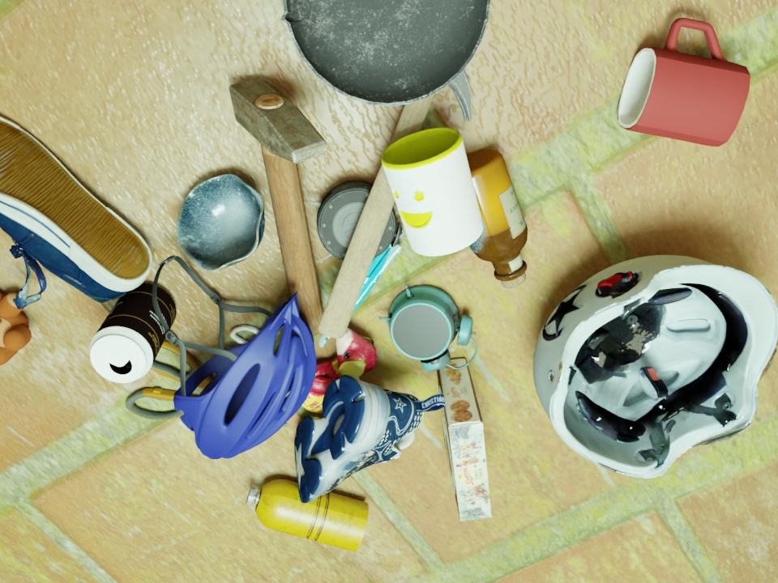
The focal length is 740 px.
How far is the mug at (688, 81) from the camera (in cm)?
75.7
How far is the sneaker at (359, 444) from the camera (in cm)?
93.9
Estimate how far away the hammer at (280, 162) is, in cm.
82.5
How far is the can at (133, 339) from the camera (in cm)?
87.4
